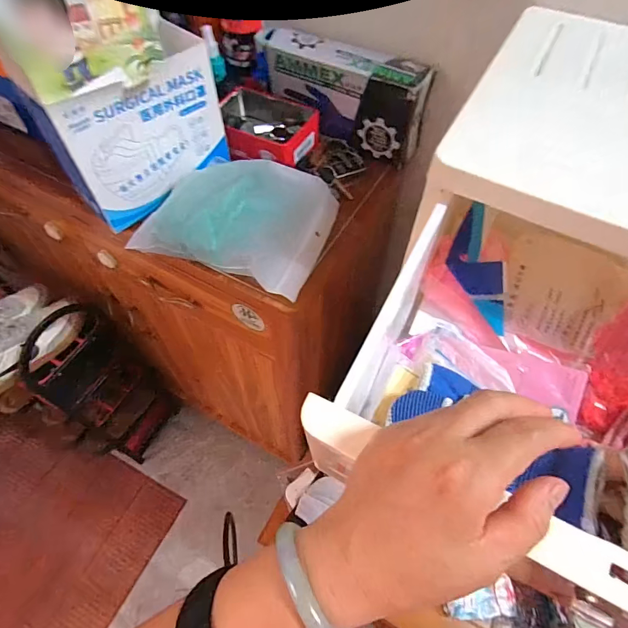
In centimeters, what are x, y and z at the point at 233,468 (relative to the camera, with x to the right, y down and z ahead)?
(-26.8, 51.1, 134.4)

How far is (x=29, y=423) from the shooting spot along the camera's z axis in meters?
1.186

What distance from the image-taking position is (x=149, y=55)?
0.496 m

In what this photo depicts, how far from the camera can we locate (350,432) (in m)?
0.241

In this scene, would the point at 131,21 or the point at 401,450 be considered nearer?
the point at 401,450

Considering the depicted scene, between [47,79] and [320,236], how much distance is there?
1.220 feet

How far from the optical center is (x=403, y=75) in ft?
1.742

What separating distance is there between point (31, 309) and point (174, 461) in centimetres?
67.9

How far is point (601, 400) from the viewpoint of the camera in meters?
0.356

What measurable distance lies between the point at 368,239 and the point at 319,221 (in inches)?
3.41

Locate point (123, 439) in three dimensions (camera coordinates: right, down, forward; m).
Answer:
(-0.584, 0.385, 1.244)

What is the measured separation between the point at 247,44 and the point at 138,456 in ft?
3.871

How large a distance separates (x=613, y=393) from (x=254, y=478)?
1.183 metres

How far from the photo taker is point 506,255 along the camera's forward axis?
393 millimetres

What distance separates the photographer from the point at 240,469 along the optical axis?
1.345 meters

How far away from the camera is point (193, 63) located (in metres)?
0.487

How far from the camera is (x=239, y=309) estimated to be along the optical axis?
1.935 ft

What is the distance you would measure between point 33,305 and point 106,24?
0.655 metres

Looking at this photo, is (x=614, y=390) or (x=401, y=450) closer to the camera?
(x=401, y=450)

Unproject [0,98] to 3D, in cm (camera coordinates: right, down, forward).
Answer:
(-52.0, -35.7, 67.3)

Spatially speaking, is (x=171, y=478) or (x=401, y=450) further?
(x=171, y=478)

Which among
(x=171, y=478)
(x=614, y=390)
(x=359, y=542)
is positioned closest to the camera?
(x=359, y=542)

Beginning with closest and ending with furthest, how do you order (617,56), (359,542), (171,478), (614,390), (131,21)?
(359,542), (614,390), (617,56), (131,21), (171,478)
